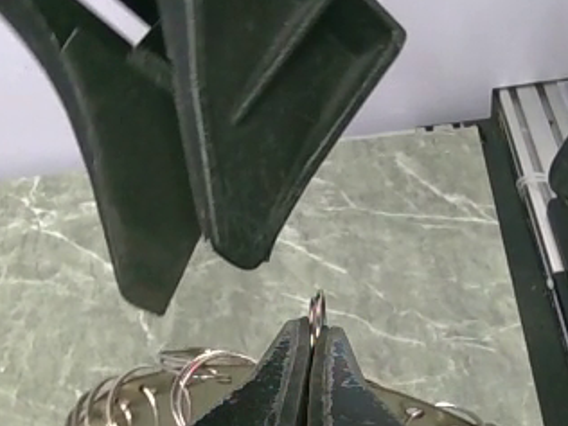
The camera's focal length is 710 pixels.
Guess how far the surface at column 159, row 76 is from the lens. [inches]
9 inches
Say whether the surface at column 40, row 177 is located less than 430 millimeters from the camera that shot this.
No
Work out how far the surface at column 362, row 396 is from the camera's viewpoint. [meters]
0.10 meters
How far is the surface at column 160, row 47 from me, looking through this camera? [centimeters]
24 centimeters
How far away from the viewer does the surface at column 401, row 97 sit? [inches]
31 inches
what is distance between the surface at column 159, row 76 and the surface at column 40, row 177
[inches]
24 inches
